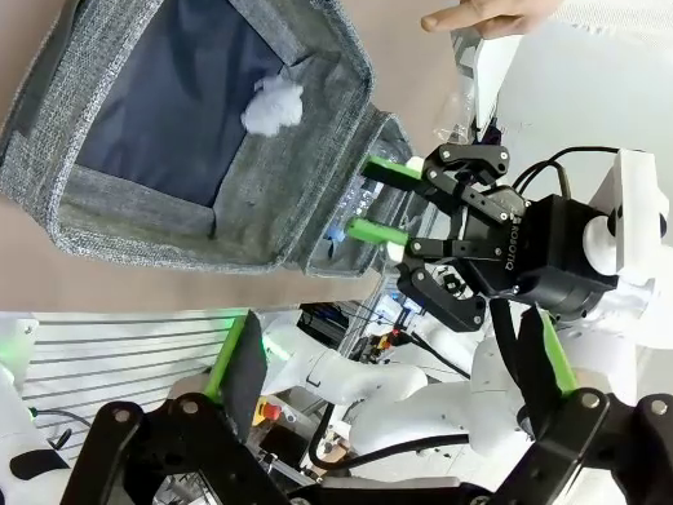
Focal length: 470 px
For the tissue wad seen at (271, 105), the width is 5.3cm.
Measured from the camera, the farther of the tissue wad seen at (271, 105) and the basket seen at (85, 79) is the tissue wad.
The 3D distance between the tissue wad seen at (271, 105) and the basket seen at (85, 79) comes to 26.0cm.
